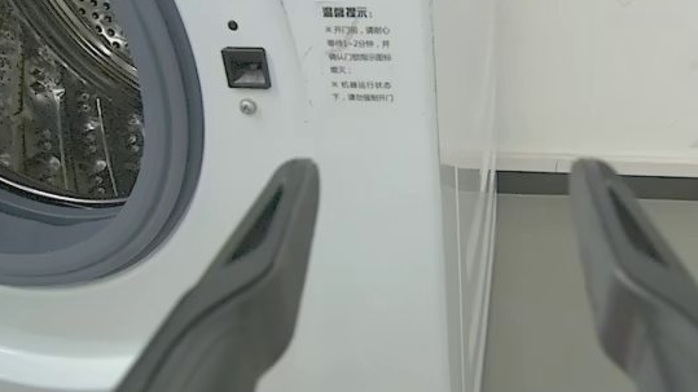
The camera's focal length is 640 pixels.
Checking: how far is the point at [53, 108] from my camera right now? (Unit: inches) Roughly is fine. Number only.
30
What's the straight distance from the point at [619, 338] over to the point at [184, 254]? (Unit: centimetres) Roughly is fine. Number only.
37
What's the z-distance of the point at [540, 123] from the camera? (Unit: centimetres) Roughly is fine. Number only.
95
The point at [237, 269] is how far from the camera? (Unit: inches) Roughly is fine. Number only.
4
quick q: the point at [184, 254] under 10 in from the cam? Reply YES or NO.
NO
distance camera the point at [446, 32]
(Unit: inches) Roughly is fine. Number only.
12
